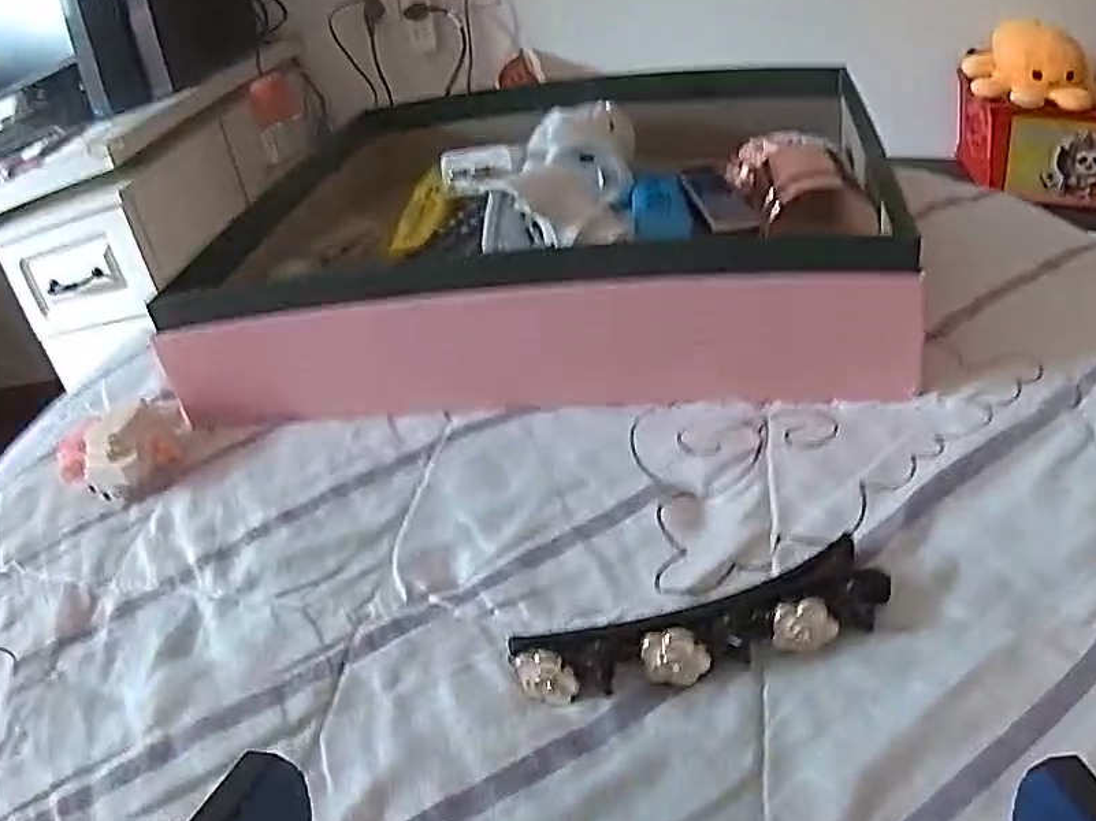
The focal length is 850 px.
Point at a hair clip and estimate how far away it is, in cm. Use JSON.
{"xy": [820, 598], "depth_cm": 19.8}
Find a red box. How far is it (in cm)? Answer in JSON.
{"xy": [1040, 153], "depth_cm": 103.0}
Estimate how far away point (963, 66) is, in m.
1.041
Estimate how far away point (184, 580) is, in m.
0.238
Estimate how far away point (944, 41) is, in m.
1.115
